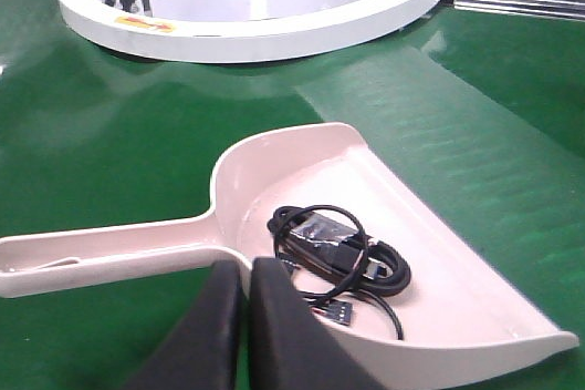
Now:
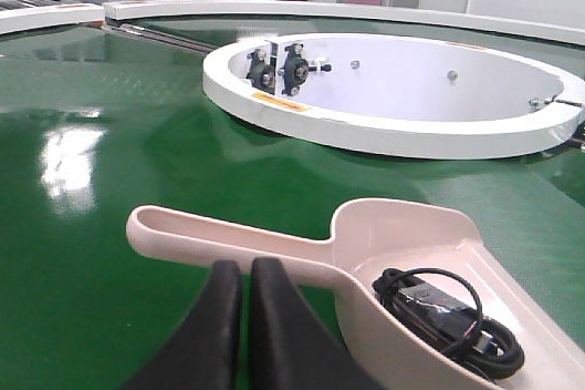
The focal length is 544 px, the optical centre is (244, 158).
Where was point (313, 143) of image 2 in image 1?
[192, 63]
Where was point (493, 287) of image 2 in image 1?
[380, 194]
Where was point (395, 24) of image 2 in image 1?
out of view
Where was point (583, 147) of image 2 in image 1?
[456, 2]
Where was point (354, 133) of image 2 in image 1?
[231, 45]
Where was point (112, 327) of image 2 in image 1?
[9, 347]
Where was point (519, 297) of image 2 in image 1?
[404, 198]
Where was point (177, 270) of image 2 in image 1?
hidden
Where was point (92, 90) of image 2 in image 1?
out of view
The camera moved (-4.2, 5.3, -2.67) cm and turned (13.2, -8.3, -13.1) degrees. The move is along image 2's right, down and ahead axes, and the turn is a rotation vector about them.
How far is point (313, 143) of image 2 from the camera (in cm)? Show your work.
Match in image 1: (192, 63)
Lens distortion: small
Corrected for the turn = (192, 63) rotated by (-13.2, 8.3, 13.1) degrees = (279, 188)
Disparity in y = 188 - 143 = 45 px
Pixels from centre = 188 - 158 = 30 px
Depth = (focal length · move down - pixels from centre · move ahead) / disparity = (544 · 5.3 - 30 · (-2.67)) / 45 = (2883.2 - (-80.1)) / 45 = 2963.3 / 45 = 65.9 cm
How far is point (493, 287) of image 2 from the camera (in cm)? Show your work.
Match in image 1: (380, 194)
Lens distortion: small
Corrected for the turn = (380, 194) rotated by (-13.2, 8.3, 13.1) degrees = (448, 372)
Disparity in y = 372 - 287 = 85 px
Pixels from centre = 372 - 158 = 214 px
Depth = (focal length · move down - pixels from centre · move ahead) / disparity = (544 · 5.3 - 214 · (-2.67)) / 85 = (2883.2 - (-571.38)) / 85 = 3454.58 / 85 = 40.6 cm
